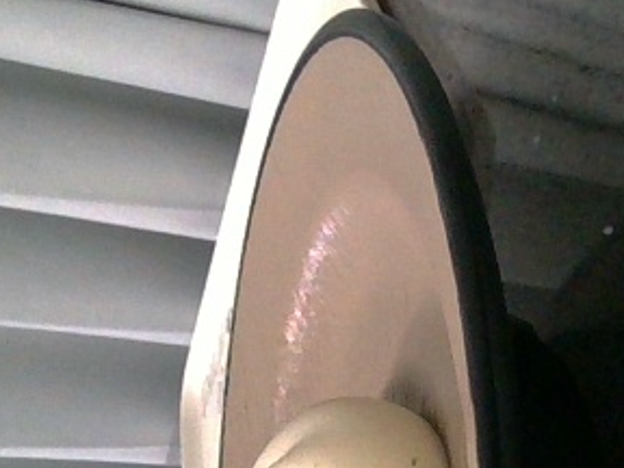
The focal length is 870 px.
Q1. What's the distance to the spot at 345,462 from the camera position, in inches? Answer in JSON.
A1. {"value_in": 5.9}

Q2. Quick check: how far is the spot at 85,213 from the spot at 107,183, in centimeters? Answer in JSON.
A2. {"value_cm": 3.0}

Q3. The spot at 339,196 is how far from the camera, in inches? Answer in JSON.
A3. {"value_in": 7.9}

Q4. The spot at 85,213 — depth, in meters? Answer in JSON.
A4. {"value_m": 0.633}

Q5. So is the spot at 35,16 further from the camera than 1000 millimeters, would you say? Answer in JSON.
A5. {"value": false}

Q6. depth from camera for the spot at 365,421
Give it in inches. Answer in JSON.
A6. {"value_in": 6.1}

